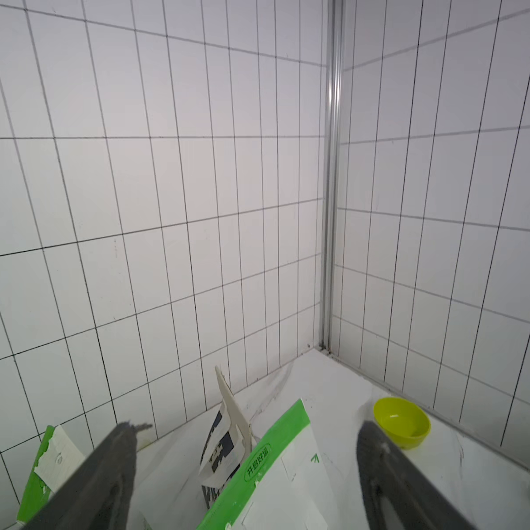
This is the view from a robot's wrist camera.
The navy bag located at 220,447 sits 47.4 centimetres from the camera.
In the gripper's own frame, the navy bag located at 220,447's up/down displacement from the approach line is 36.6 centimetres down.
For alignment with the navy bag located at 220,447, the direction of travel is left.
